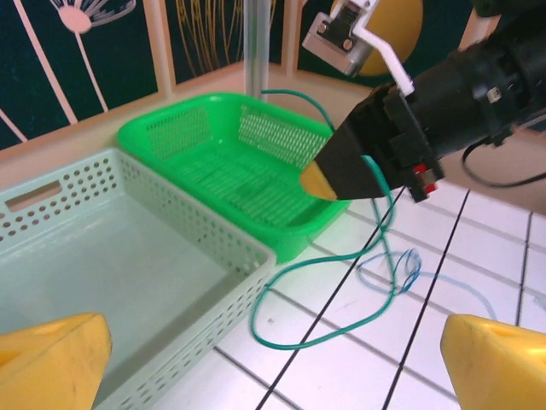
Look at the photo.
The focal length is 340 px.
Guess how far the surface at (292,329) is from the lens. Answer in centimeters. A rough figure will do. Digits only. 39
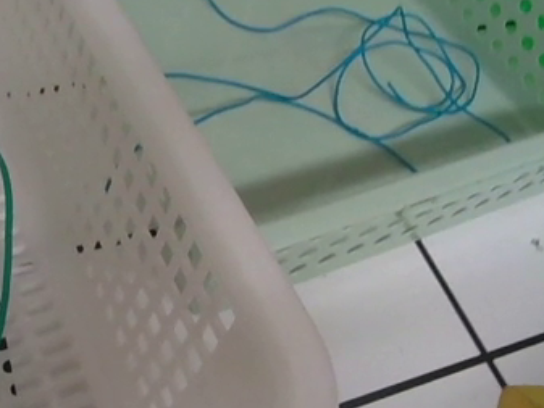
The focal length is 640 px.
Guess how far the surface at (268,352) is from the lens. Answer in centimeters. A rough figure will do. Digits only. 16
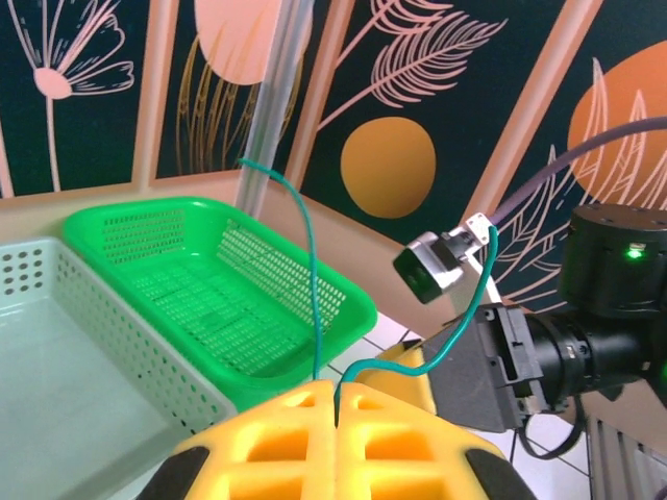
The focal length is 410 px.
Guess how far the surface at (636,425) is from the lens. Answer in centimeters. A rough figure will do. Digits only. 63
